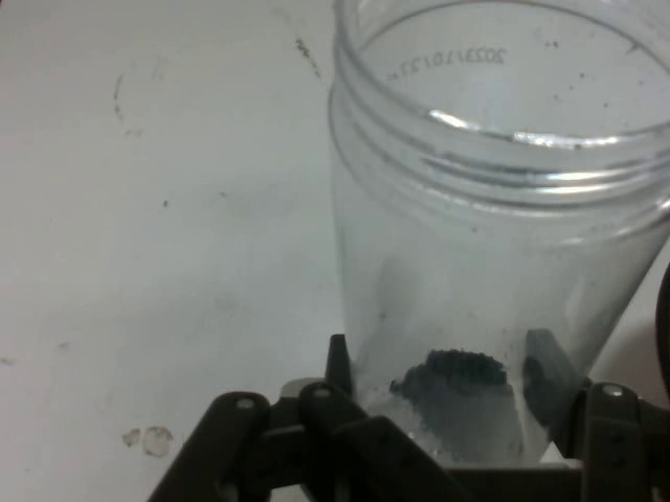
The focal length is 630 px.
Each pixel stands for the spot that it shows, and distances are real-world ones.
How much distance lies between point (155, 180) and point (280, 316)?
11.2cm

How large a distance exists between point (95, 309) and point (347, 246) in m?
0.12

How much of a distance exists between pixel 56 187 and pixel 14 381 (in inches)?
4.40

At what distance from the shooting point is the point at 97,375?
277 mm

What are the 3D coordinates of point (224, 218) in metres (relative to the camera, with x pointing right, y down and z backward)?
(-0.056, -0.017, -0.322)

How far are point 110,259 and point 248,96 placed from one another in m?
0.13

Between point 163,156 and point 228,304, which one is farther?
point 163,156

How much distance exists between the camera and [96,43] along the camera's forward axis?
1.357 feet

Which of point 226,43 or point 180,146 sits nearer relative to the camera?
point 180,146

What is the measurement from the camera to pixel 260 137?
0.35 m

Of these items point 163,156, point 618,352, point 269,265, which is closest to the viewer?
point 618,352

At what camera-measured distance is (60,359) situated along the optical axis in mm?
283

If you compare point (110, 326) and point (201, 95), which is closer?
point (110, 326)

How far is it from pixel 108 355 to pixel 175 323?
0.103 ft

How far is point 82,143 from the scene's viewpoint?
361 millimetres

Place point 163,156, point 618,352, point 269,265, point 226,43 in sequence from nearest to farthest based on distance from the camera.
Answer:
1. point 618,352
2. point 269,265
3. point 163,156
4. point 226,43

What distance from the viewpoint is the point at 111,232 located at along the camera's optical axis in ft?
1.06

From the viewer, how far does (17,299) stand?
0.30 meters

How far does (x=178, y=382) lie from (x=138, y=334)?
0.03 m

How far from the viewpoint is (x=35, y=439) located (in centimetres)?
26.3

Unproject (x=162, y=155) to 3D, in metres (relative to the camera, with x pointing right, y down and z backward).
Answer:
(-0.095, -0.053, -0.351)

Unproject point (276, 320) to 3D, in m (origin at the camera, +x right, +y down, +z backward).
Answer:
(-0.026, 0.032, -0.286)

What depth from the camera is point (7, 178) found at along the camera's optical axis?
0.35 metres
